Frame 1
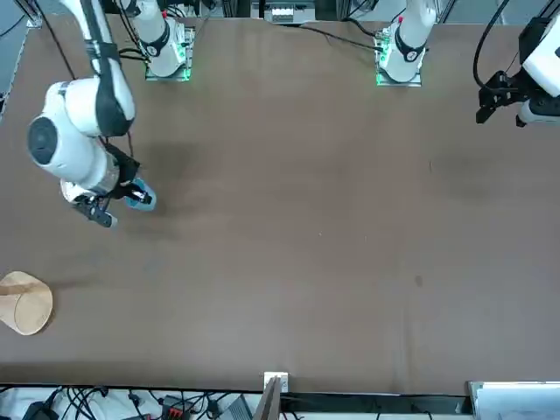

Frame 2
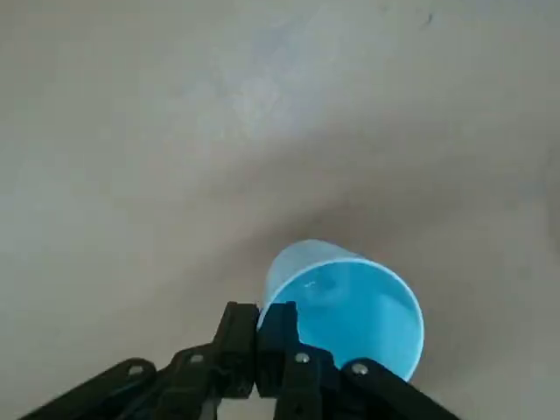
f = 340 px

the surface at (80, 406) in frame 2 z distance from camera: 3.2 inches.
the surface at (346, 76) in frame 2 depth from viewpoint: 11.3 inches.
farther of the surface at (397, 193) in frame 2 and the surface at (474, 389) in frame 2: The surface at (474, 389) in frame 2.
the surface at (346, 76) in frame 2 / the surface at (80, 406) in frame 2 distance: 11.1 inches.
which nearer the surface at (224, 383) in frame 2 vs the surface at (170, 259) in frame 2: The surface at (224, 383) in frame 2.
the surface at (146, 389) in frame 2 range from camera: 3.7 inches.
